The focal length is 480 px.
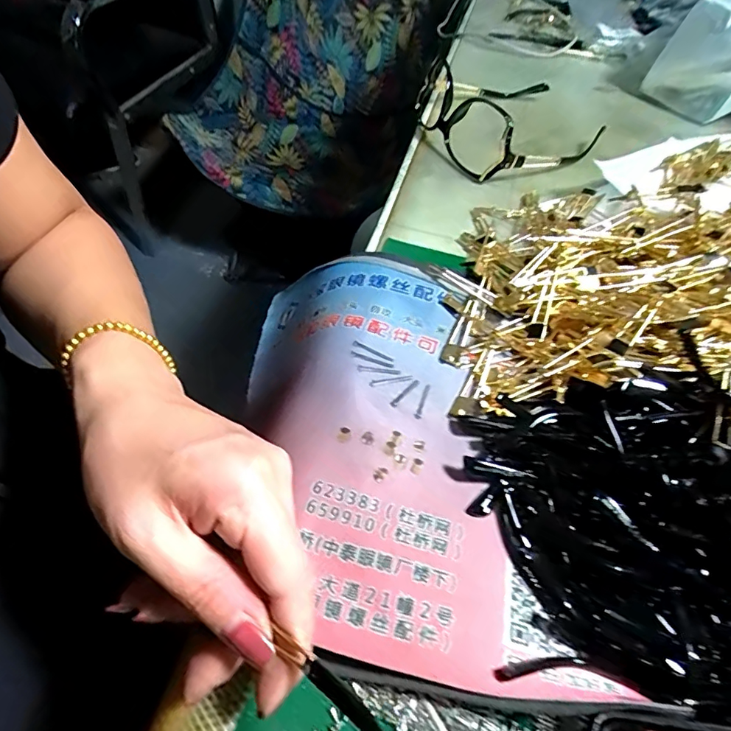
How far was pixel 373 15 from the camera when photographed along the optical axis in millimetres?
1123

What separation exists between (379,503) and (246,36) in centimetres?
127.1

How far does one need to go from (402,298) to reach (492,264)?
77 millimetres

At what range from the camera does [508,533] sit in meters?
0.24

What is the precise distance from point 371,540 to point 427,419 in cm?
7.5

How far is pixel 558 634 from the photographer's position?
8.35 inches

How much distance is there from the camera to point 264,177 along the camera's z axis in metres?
1.09

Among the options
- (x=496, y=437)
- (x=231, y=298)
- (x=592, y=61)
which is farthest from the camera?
(x=231, y=298)

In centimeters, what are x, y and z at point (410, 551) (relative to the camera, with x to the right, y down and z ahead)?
(2.2, 8.9, 23.0)

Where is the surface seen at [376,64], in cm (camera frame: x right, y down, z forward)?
(2.6, -71.9, 115.1)

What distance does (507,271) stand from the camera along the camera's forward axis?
0.34 m

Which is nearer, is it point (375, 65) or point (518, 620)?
point (518, 620)

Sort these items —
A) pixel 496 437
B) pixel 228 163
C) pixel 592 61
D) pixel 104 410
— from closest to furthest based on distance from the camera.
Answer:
pixel 104 410, pixel 496 437, pixel 592 61, pixel 228 163

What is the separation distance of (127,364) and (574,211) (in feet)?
1.15

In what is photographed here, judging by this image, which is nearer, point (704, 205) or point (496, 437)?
point (496, 437)

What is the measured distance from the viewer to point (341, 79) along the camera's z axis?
1.19 metres

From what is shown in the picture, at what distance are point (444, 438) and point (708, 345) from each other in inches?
6.10

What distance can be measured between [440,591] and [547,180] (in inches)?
14.43

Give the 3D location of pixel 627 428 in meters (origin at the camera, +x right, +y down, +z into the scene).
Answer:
(0.138, 0.033, 0.253)

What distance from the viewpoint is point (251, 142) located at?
114.4 cm

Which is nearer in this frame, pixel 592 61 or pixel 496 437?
pixel 496 437

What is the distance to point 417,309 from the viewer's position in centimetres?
32.0

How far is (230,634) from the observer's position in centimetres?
17.2
